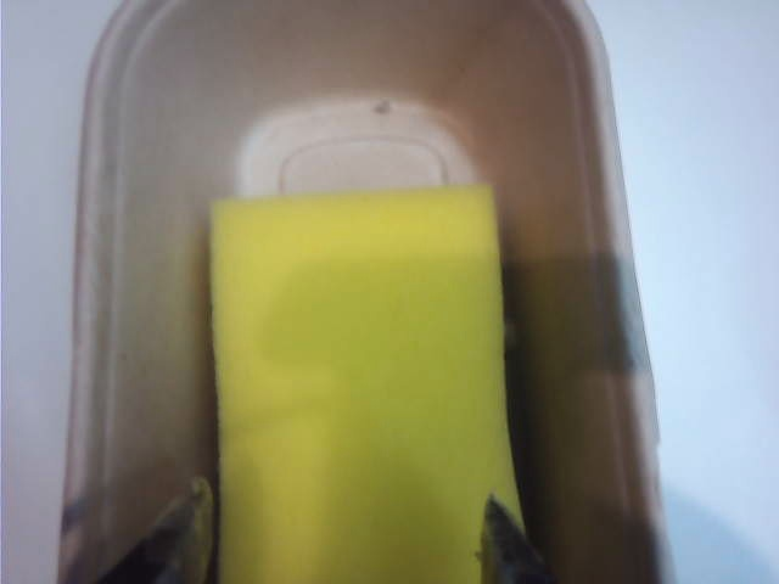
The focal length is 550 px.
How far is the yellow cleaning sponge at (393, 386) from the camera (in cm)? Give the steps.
Actual size: about 6.2 cm
Edges: (217, 391), (504, 383)
Apparent size = sqrt((504 - 217)^2 + (391 - 383)^2) = 287 px
Depth = focal length * actual size / apparent size = 550 * 6.2 / 287 = 11.9 cm
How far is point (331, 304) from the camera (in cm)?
12.3
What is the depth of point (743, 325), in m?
0.15
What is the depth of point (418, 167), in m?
0.16
